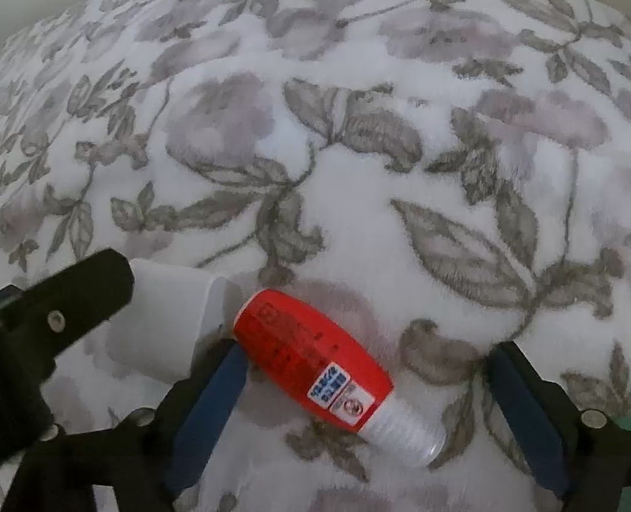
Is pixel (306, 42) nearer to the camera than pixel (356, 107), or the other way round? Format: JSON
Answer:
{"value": "pixel (356, 107)"}
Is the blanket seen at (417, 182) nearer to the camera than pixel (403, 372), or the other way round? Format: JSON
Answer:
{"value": "pixel (403, 372)"}
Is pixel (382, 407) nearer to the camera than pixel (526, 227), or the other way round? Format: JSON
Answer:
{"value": "pixel (382, 407)"}
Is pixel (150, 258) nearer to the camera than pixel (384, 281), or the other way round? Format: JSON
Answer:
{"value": "pixel (384, 281)"}
